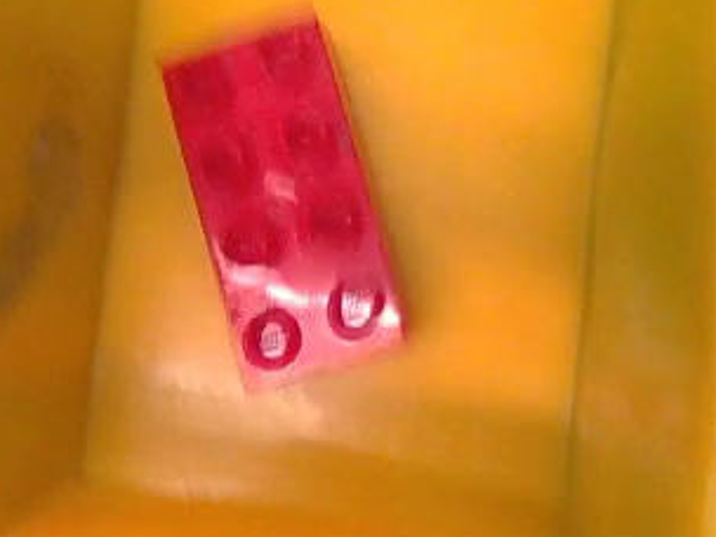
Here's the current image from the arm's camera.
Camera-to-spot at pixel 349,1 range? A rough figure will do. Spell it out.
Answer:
eight inches
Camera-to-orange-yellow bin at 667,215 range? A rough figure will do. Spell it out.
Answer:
five inches
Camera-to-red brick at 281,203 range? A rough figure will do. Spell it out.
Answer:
seven inches
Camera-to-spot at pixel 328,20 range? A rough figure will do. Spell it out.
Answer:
eight inches
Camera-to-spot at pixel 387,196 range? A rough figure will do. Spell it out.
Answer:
eight inches
